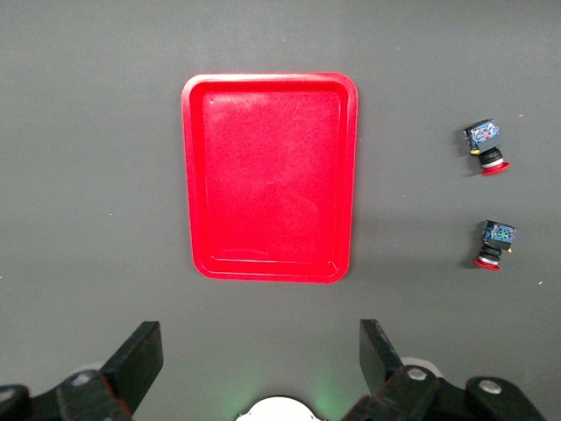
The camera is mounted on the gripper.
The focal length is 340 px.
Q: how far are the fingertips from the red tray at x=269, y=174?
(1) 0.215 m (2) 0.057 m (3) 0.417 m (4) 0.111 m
3
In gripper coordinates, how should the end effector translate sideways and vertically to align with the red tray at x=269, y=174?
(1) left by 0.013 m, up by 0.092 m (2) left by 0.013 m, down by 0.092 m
1
